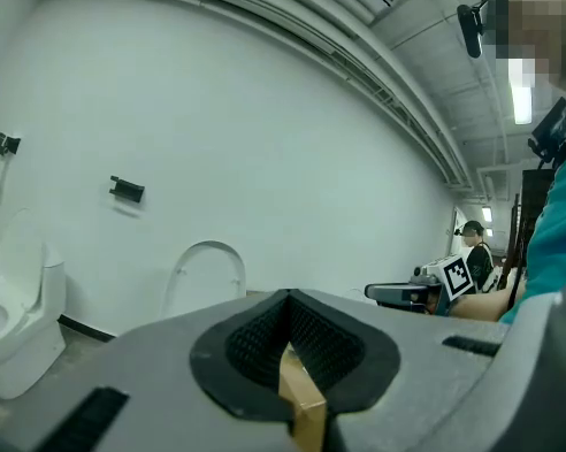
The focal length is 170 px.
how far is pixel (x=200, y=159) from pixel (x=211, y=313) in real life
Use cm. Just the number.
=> 103.7
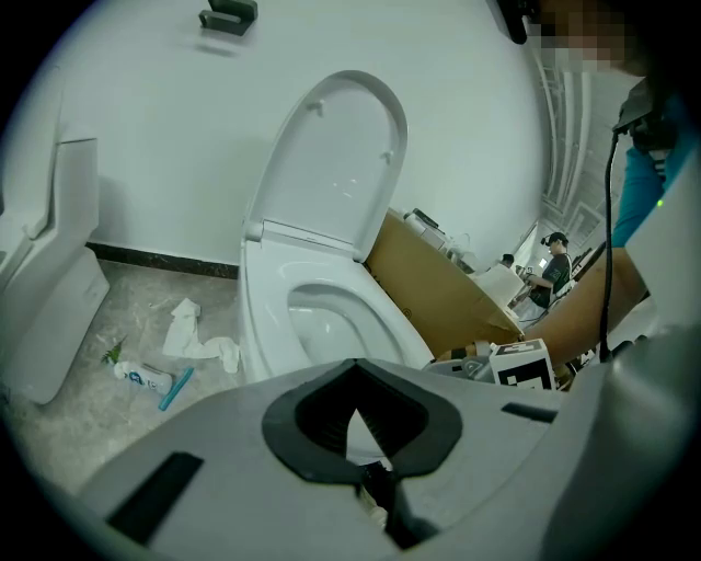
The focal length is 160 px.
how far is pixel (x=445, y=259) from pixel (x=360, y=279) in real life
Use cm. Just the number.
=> 24.9
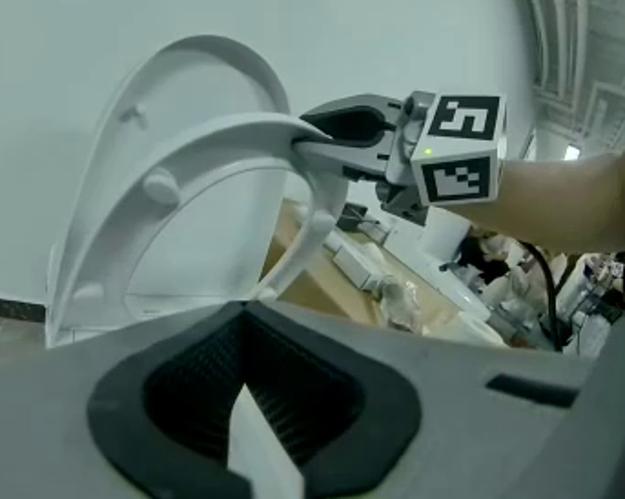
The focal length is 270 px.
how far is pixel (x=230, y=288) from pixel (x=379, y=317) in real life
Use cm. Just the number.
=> 31.8
